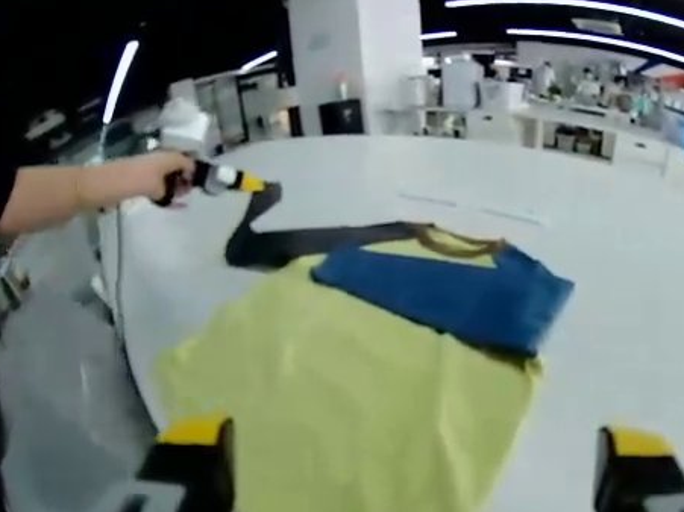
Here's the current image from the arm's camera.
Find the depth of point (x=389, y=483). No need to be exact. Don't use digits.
Eighteen centimetres
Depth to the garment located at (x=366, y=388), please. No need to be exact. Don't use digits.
Twenty-six centimetres
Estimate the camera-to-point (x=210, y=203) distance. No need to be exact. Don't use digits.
Eighty-eight centimetres
